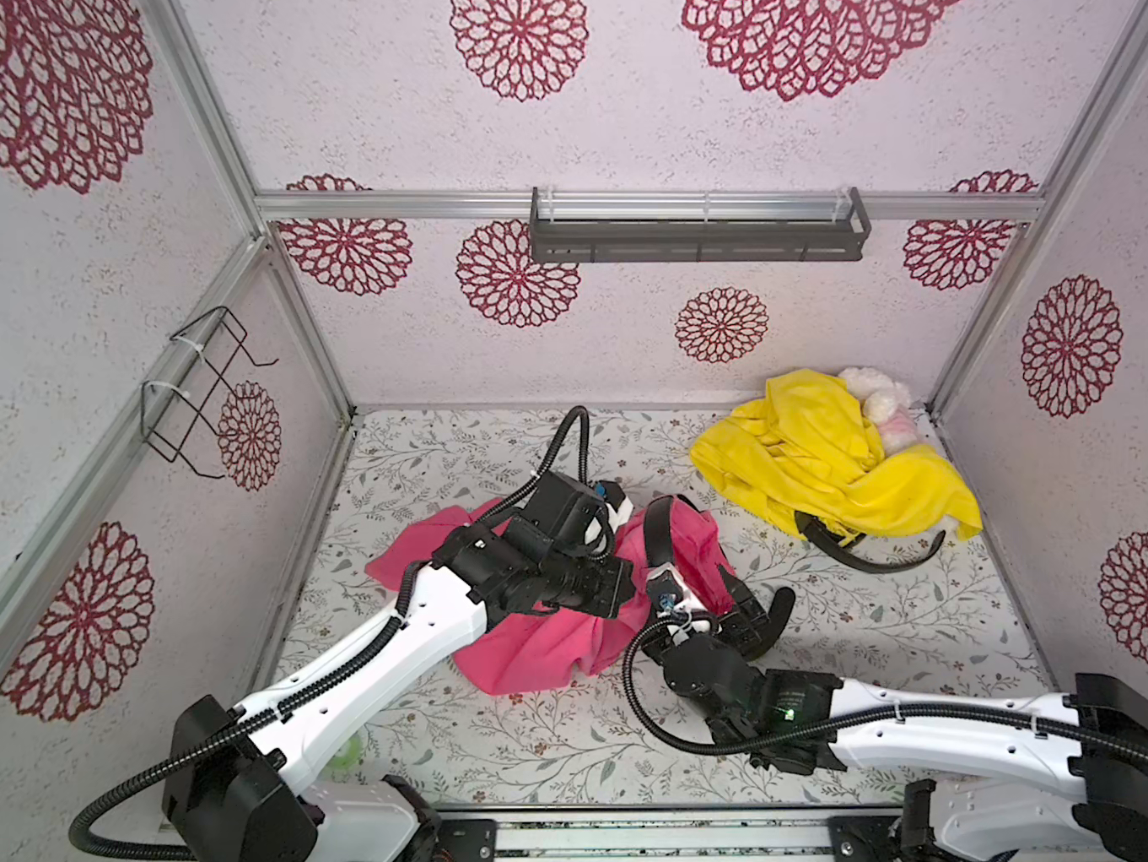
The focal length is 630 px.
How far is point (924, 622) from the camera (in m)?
0.950
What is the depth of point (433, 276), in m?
1.054
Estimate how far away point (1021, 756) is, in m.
0.451
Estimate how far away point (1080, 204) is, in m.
0.917
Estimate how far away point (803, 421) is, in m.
1.026
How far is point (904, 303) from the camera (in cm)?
110.5
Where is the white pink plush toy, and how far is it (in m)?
(884, 401), 1.026 m
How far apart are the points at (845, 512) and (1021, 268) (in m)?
0.491
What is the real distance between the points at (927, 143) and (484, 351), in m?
0.779
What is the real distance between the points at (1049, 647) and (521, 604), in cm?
88.1
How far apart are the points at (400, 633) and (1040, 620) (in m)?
0.984
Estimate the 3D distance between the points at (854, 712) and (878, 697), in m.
0.025
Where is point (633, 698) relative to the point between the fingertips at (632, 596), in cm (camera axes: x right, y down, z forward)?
-0.2, 7.4, -13.6
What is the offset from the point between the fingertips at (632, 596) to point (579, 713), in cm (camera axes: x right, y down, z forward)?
-6.9, 18.2, 10.2
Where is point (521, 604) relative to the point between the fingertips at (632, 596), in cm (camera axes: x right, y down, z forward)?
-10.4, -3.4, -20.4
